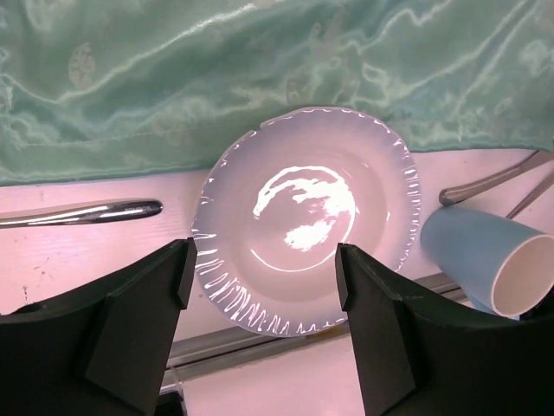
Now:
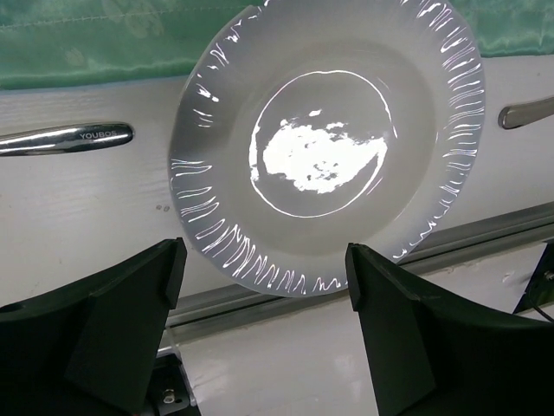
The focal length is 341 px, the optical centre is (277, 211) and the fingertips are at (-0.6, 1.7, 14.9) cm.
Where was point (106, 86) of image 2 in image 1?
[149, 176]
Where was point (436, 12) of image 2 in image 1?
[378, 128]
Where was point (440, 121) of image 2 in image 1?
[389, 200]
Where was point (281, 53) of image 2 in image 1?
[272, 158]
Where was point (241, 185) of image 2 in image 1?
[240, 247]
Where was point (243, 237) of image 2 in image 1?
[241, 288]
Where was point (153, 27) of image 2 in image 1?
[185, 139]
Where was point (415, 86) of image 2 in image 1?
[368, 175]
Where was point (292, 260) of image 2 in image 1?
[279, 306]
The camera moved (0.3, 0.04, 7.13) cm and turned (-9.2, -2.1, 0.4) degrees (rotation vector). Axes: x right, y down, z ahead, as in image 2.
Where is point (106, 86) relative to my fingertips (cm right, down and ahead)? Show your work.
Same point in image 1: (149, 176)
Lens distortion: small
Corrected for the turn = (149, 176) rotated by (9.2, 2.1, -0.4) degrees = (159, 121)
Disparity in x = 159 - 106 = 53 px
Pixels from centre = 159 - 277 = -118 px
Depth = (focal length · move right - pixels from centre · move ahead) / disparity = (341 · 0.3 - (-118) · 7.13) / 53 = (102.3 - (-841.34)) / 53 = 943.64 / 53 = 17.8 cm
Right of the camera = (x - centre x) · depth / focal length = (106 - 277) · 17.8 / 341 = -8.9 cm
Down from the camera = (y - centre y) · depth / focal length = (86 - 211) · 17.8 / 341 = -6.5 cm
From the fingertips = (right, down, depth) - fingertips = (-8.9, -6.5, 17.8) - (-0.6, 1.7, 14.9) = (-8.3, -8.2, 2.9) cm
Is that point where the fingertips would close? no
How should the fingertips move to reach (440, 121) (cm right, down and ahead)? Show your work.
Same point in image 1: (389, 200)
Lens distortion: small
Corrected for the turn = (389, 200) rotated by (9.2, 2.1, -0.4) degrees = (405, 143)
Disparity in x = 405 - 440 = -35 px
Pixels from centre = 405 - 277 = 128 px
Depth = (focal length · move right - pixels from centre · move ahead) / disparity = (341 · 0.3 - 128 · 7.13) / (-35) = (102.3 - 912.64) / (-35) = -810.34 / (-35) = 23.2 cm
Right of the camera = (x - centre x) · depth / focal length = (440 - 277) · 23.2 / 341 = 11.1 cm
Down from the camera = (y - centre y) · depth / focal length = (121 - 211) · 23.2 / 341 = -6.1 cm
From the fingertips = (right, down, depth) - fingertips = (11.1, -6.1, 23.2) - (-0.6, 1.7, 14.9) = (11.7, -7.8, 8.3) cm
Is that point where the fingertips would close? no
